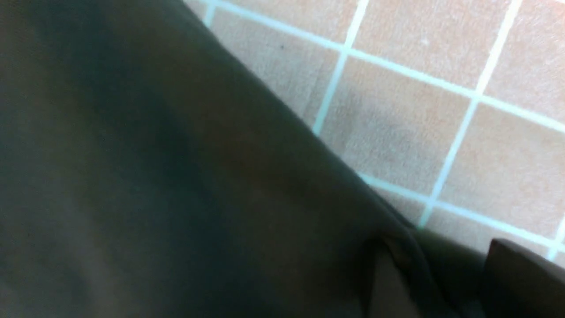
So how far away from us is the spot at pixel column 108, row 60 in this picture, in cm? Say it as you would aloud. Twelve centimetres
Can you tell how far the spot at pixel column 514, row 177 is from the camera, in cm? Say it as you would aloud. Fourteen centimetres
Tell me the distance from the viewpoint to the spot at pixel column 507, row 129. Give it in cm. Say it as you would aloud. Thirteen centimetres
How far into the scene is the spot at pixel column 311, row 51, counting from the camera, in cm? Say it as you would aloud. Thirteen centimetres
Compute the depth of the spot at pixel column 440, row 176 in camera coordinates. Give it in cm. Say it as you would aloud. Fourteen centimetres
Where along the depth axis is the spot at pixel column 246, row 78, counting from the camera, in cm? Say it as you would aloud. Thirteen centimetres
